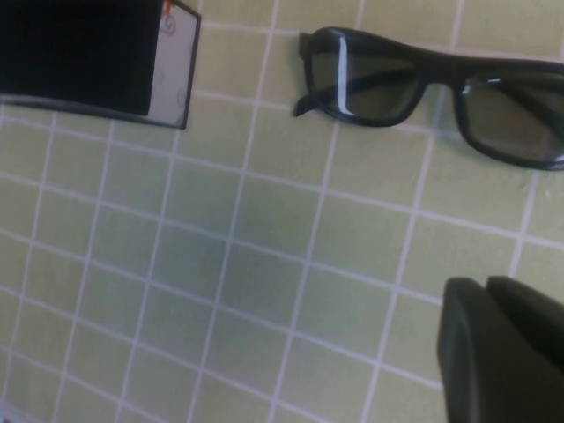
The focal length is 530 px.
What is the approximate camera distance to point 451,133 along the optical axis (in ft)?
0.92

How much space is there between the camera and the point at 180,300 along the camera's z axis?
33.4 centimetres

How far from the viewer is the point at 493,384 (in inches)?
3.12

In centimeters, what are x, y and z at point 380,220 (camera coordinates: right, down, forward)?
(5.4, -0.1, 29.0)

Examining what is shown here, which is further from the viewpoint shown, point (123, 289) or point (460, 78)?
point (123, 289)

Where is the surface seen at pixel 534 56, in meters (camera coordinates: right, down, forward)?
(0.126, -0.083, 0.268)

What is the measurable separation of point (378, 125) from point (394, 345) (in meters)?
0.12

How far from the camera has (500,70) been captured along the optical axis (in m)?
0.26

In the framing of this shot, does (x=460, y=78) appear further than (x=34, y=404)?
No

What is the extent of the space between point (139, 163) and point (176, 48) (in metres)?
0.08

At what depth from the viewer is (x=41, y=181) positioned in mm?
383

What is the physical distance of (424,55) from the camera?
0.28 metres

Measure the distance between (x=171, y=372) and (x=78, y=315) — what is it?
79 millimetres

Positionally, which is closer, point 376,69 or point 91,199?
point 376,69

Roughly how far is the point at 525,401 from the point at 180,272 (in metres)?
0.28

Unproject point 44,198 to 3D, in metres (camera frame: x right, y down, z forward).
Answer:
(-0.167, -0.017, 0.381)

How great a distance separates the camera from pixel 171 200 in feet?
1.12

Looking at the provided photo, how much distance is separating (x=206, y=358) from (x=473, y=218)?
0.17 metres

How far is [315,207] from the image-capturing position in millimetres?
304

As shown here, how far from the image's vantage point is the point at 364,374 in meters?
0.29

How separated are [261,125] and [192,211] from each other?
0.07 metres
